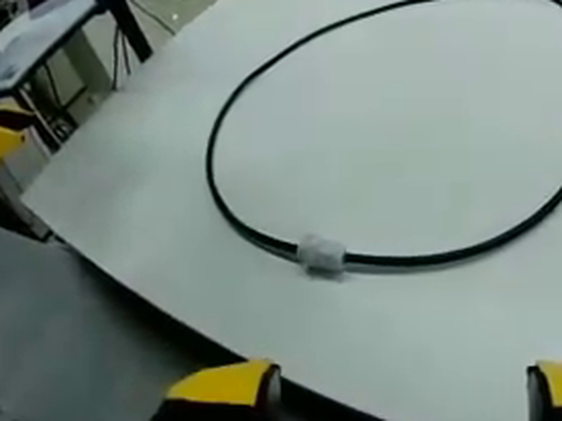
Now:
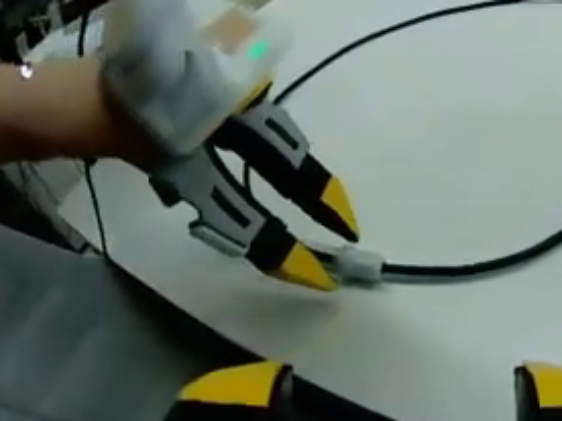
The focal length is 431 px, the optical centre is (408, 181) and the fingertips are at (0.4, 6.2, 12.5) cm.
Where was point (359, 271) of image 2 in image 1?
[322, 261]
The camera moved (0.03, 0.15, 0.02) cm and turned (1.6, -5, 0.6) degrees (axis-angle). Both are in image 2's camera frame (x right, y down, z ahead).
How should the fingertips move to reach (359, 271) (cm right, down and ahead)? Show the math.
Same point in image 1: (322, 261)
Lens distortion: small
Without the rotation = (322, 261) rotated by (-1.6, 5, -0.6) degrees = (361, 273)
Shift in x = 361 - 359 = 2 px, too small to triangulate
Depth ≈ 27.1 cm
Right of the camera ≈ -3.2 cm
Down from the camera ≈ 5.8 cm
From the fingertips = (right, down, depth) - fingertips = (-3.2, 5.8, 27.1) - (0.4, 6.2, 12.5) = (-3.6, -0.4, 14.6) cm
Between the fingers? no
